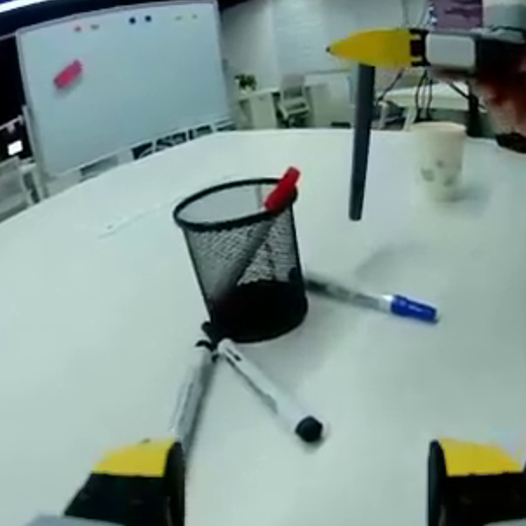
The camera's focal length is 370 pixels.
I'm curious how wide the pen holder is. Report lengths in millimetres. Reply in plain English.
The span of the pen holder from edge to edge is 72 mm.
